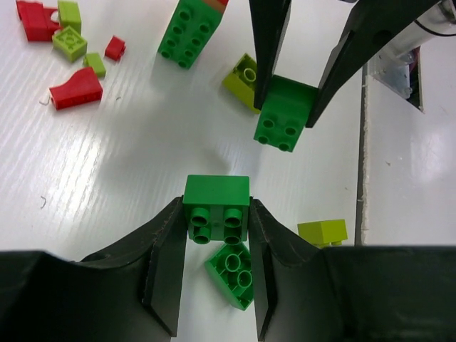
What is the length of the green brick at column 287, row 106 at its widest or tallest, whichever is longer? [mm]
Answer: approx. 48 millimetres
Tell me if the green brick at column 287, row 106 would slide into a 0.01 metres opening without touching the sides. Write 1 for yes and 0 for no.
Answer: 0
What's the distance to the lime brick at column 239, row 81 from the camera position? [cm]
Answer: approx. 25.2 centimetres
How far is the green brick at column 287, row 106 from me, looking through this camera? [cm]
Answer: approx. 18.4 centimetres
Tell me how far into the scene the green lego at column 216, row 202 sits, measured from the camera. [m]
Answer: approx. 0.130 metres
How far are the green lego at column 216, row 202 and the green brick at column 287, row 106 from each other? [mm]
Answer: approx. 90 millimetres
